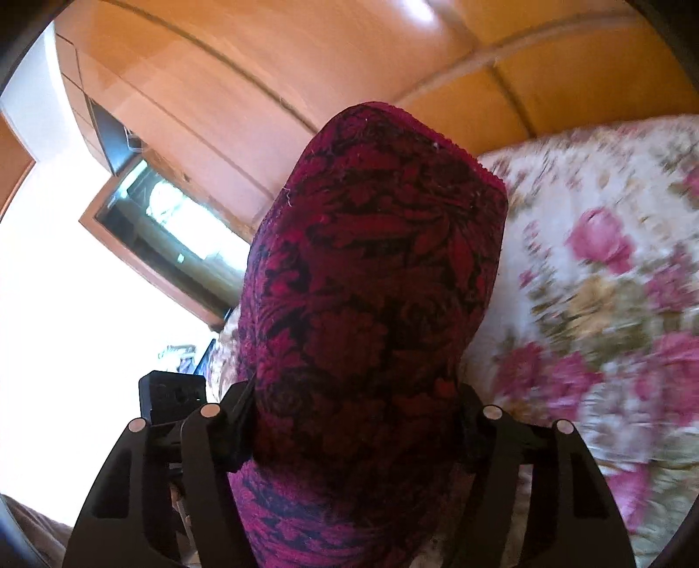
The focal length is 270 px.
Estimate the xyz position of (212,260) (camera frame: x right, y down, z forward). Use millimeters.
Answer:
(-1552, -356, 2680)

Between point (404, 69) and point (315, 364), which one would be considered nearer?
point (315, 364)

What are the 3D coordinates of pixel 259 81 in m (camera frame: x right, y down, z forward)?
(-0.205, -0.468, 0.431)

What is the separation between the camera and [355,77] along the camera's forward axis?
0.359 metres

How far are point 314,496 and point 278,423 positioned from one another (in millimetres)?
31

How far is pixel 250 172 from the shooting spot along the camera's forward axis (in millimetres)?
772

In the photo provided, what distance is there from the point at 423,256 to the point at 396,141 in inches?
1.74

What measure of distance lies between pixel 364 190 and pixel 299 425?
0.079 meters

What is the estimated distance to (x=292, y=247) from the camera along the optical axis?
8.5 cm

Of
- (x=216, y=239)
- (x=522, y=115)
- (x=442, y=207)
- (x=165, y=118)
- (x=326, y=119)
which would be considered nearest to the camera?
(x=442, y=207)

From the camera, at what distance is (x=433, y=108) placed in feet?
1.170

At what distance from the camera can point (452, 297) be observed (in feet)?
0.282

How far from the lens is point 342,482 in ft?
0.237

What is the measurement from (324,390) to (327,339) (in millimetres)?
16

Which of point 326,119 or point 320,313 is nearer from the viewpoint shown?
point 320,313

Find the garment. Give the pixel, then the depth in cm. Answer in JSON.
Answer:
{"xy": [371, 284], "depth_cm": 8.1}

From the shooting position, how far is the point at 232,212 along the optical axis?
1122 millimetres

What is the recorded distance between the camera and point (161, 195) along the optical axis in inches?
95.59
